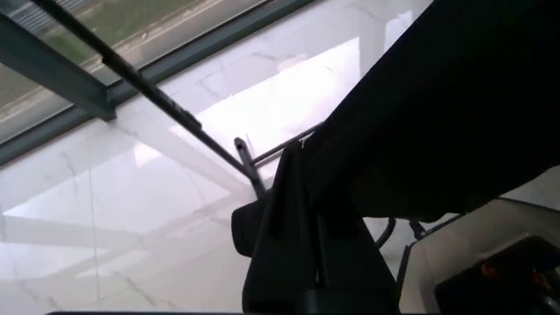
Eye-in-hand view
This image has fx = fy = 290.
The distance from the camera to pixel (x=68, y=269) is 1183 mm.
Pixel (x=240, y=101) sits 1244 mm from the camera.
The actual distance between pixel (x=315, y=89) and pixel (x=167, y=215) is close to 791 mm.
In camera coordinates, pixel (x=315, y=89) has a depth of 1170 mm.
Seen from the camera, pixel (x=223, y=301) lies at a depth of 993 mm.
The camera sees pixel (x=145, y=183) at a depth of 1233 mm.
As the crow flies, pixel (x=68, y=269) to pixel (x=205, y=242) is 623 mm.
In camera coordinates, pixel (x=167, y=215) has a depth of 1158 mm.
